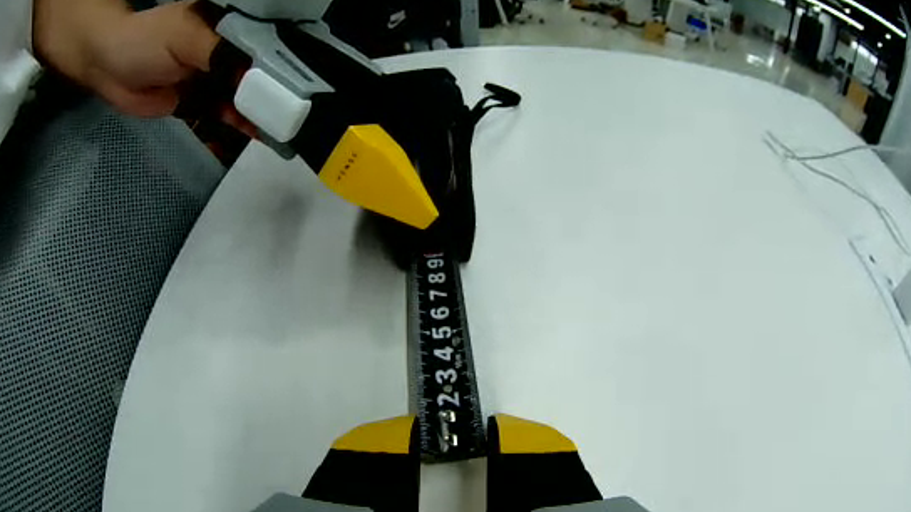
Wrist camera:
Let's figure out how wide the tape measure is. (in centimetres)
Roughly 2.4 cm

